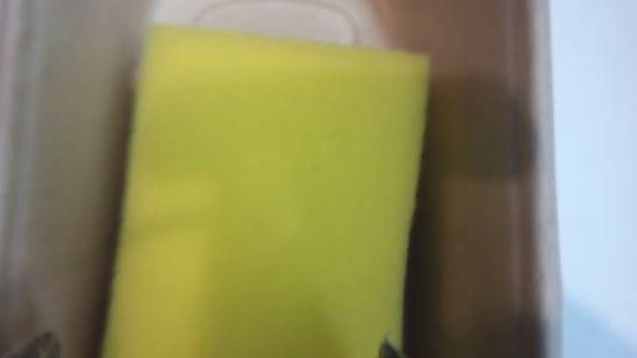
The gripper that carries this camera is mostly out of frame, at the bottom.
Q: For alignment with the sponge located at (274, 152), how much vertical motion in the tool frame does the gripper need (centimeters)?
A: 1.5 centimeters up
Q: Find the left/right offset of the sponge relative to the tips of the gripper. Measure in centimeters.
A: 1.0 centimeters right
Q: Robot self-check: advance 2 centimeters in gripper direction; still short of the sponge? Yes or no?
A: yes
